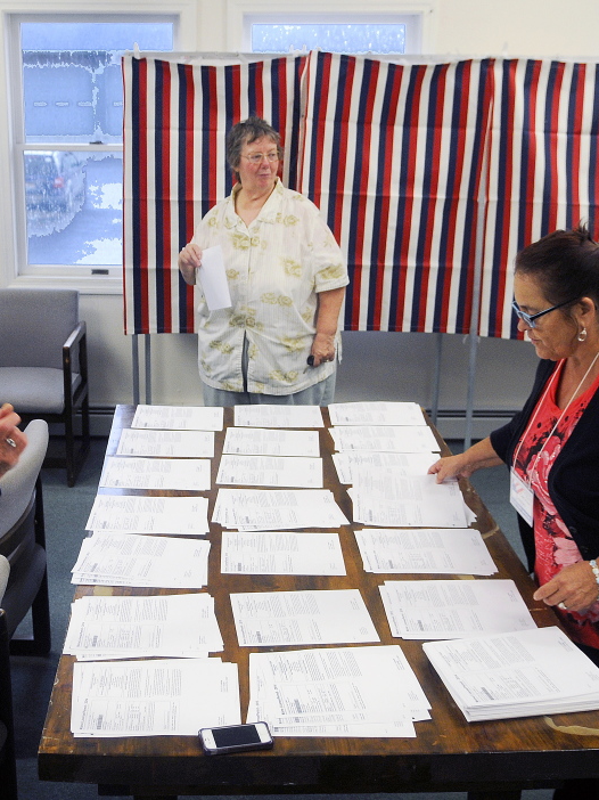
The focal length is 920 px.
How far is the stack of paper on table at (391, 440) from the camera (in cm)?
249.0
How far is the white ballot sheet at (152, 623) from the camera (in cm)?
160.7
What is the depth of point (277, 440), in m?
2.494
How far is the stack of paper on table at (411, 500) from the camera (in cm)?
209.4
